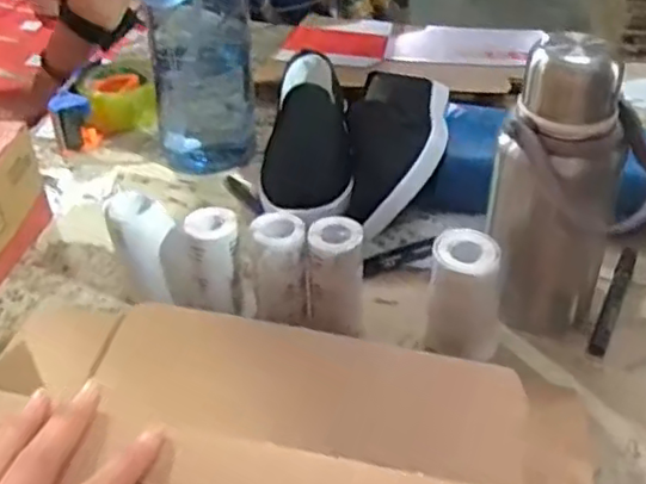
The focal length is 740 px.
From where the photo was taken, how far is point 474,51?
1259mm

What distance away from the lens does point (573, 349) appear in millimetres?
614

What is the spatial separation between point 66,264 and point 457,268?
0.380m

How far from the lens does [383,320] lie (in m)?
0.652

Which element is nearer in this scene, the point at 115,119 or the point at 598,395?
the point at 598,395

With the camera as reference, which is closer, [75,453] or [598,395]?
[75,453]

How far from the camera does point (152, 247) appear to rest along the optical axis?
619mm

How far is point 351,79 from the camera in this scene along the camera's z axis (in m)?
0.987

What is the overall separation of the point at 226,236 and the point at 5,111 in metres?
0.609

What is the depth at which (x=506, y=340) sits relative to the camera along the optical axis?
2.006 ft

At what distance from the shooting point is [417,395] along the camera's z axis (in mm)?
478

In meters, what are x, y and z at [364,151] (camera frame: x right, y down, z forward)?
(0.042, -0.090, 0.733)

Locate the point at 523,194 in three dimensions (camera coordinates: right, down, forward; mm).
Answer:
(159, -38, 583)

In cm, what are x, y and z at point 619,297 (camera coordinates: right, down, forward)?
(26.3, 4.9, 66.2)

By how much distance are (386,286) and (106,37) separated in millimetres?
626

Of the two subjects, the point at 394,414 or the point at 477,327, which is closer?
the point at 394,414

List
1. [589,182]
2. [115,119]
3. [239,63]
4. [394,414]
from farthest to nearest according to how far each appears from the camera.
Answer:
[115,119] → [239,63] → [589,182] → [394,414]

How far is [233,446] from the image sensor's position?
359 millimetres

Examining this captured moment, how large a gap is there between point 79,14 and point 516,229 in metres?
0.719

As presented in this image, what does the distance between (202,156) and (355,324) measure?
367 millimetres

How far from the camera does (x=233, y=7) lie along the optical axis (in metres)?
0.773

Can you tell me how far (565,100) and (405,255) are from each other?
0.241 m

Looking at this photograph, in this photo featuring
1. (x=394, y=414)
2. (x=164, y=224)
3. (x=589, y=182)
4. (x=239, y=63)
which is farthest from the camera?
(x=239, y=63)
